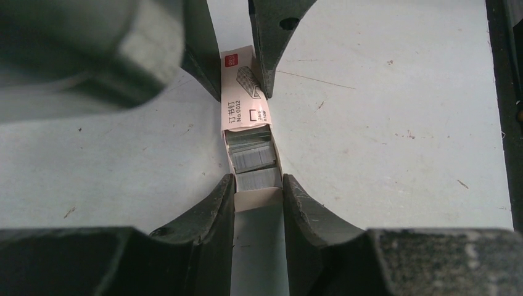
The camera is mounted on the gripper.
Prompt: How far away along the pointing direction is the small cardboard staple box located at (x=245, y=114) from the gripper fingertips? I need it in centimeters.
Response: 2.9 centimeters

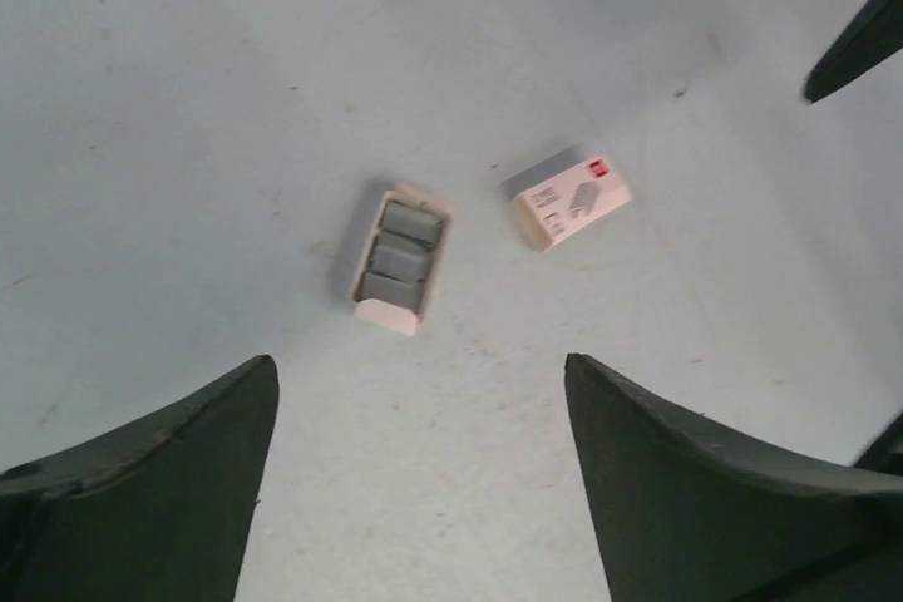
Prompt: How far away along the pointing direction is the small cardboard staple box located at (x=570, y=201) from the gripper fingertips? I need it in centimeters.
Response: 12.6 centimeters

